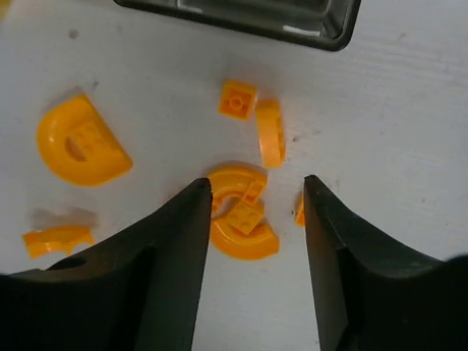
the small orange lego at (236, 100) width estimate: 1.7 cm
